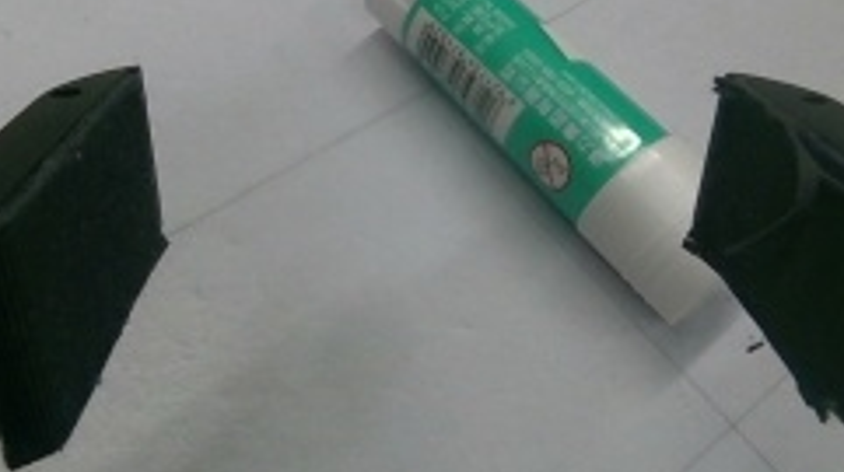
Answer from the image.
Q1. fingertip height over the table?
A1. The fingertips are 4.6 cm off the table.

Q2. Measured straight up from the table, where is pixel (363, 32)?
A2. Measured up from the table, pixel (363, 32) is at 0.0 cm.

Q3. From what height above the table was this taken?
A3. The lens's height over the table is 13.5 cm.

